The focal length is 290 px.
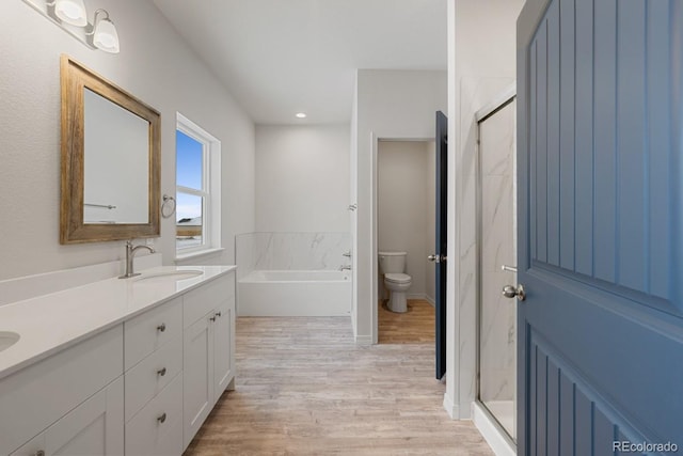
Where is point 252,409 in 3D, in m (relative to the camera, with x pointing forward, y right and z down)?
(1.84, -0.57, 1.15)

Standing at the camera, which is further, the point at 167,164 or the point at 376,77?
the point at 376,77

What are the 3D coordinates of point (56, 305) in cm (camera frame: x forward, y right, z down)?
(111, -109, 30)

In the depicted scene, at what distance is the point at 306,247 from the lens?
14.7ft

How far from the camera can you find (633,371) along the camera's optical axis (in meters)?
0.58

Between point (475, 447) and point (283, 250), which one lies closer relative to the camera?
point (475, 447)

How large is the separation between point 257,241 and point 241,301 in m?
1.07

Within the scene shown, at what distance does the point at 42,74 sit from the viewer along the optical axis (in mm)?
1244

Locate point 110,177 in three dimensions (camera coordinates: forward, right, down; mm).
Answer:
(1623, -1293, -281)

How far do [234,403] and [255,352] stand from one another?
75 centimetres

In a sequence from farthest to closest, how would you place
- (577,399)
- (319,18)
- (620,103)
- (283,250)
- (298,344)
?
(283,250) → (298,344) → (319,18) → (577,399) → (620,103)

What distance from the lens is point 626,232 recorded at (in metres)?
0.60

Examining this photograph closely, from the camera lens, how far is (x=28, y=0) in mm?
1157

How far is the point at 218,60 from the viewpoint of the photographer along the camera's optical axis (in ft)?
8.77

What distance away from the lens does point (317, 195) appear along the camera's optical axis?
4.48 metres

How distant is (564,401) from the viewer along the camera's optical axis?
0.82 metres

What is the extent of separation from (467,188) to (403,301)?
2.43 metres

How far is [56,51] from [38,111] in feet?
0.99

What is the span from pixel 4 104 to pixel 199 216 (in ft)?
6.51

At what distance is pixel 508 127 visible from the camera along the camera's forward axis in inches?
68.6

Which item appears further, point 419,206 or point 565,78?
point 419,206

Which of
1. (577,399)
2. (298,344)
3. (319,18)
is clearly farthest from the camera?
(298,344)

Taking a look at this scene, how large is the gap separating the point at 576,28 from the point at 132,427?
1848mm
